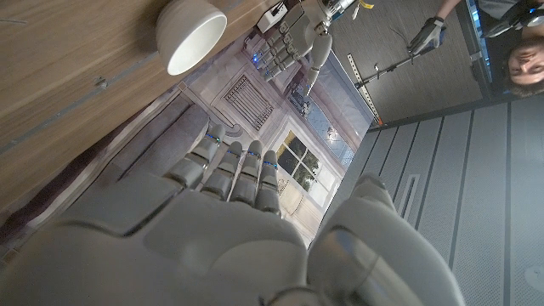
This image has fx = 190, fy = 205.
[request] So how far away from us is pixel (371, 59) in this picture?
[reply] Estimated at 2.071 metres.
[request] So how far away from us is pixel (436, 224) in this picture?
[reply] Estimated at 1.217 metres.
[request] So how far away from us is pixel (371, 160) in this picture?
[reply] Estimated at 2.022 metres.
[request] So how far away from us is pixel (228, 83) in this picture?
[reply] Estimated at 0.771 metres.
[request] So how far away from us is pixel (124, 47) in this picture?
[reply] Estimated at 0.313 metres.
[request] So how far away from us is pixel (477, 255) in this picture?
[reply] Estimated at 1.001 metres.
